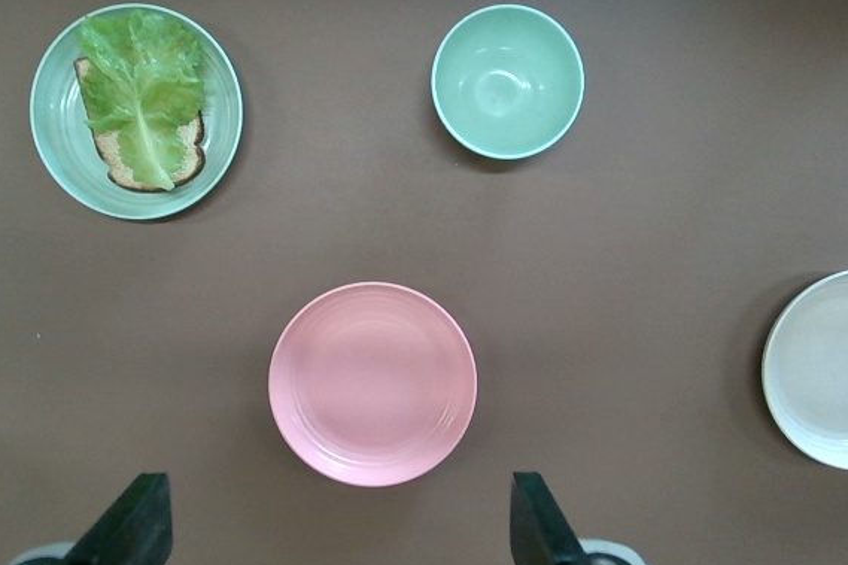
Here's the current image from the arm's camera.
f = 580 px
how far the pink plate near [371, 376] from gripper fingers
412mm
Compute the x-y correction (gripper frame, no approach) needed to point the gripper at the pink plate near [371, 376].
right: 3mm, then down: 82mm
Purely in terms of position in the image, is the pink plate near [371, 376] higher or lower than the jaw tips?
higher
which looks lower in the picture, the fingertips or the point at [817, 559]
the point at [817, 559]
